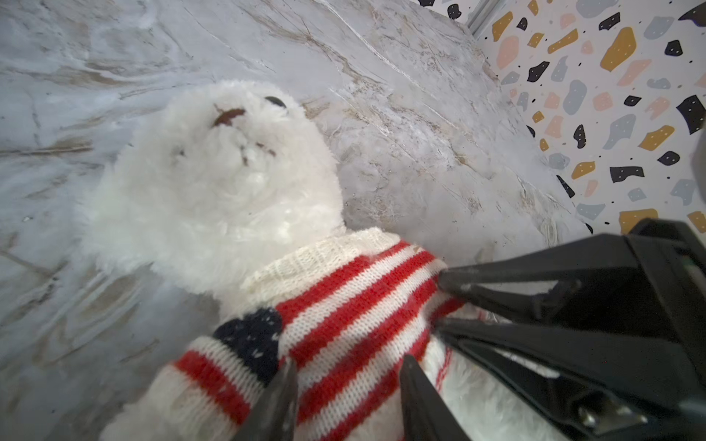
If the unheld teddy bear @ <214, 203> slid straight away from the gripper, which way would it move across this image, right or left?
Answer:
left
Imagine arms parked at each side of the frame. Which arm, right or left, would need to stretch less to reach the unheld teddy bear @ <214, 203>?
Answer:
left
If a curtain were drawn across the photo starting from the right edge, would the sleeve @ <204, 391> be hidden before the centre is?
Answer:
no
